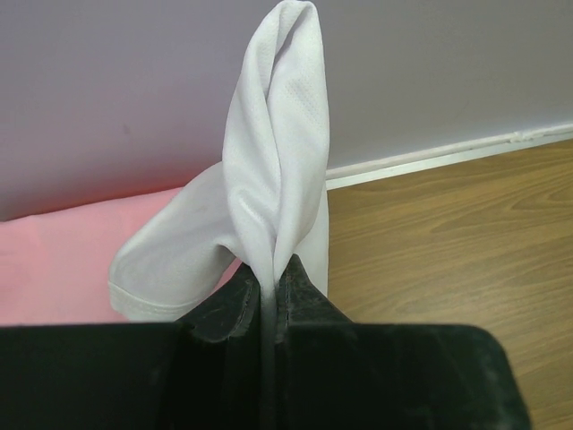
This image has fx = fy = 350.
| d_depth(the point at (493, 199), the point at (107, 246)) | 94 mm |
| the point at (375, 339) distance from lens | 33 mm |
| the point at (107, 246)–the point at (377, 119) distance | 260 mm |
| closer one (the point at (377, 119), the point at (247, 399)) | The point at (247, 399) |
| distance camera to the point at (55, 230) | 291 mm |
| camera depth of the point at (98, 311) | 272 mm |
| the point at (493, 199)–the point at (55, 230) distance | 434 mm |
